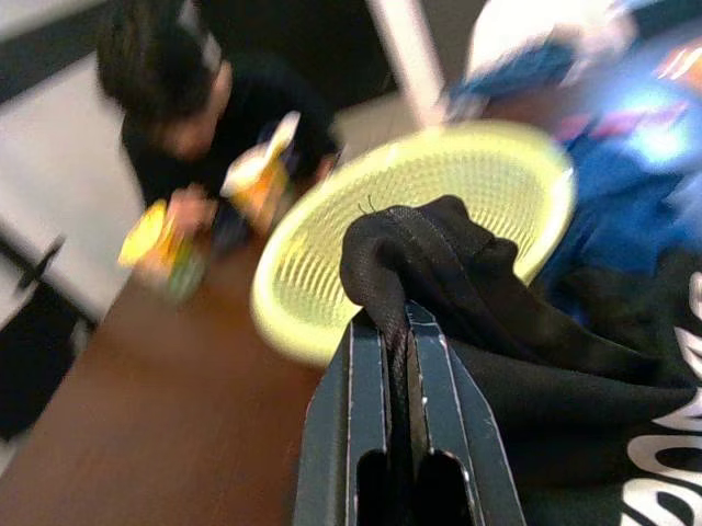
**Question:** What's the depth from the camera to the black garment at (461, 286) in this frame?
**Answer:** The distance between the lens and the black garment at (461, 286) is 12 centimeters.

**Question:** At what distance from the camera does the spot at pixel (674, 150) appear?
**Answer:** Measured from the camera, the spot at pixel (674, 150) is 38 centimeters away.

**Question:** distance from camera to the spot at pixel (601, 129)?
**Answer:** In this image, the depth of the spot at pixel (601, 129) is roughly 45 centimeters.

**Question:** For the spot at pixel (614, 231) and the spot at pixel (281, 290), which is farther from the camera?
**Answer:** Of the spot at pixel (614, 231) and the spot at pixel (281, 290), the one sitting further away is the spot at pixel (281, 290).

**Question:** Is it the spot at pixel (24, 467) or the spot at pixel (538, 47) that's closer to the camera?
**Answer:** Comparing how far the spot at pixel (24, 467) and the spot at pixel (538, 47) are from the camera, the nearer is the spot at pixel (24, 467).

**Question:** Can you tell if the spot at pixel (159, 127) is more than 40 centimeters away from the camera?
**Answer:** yes

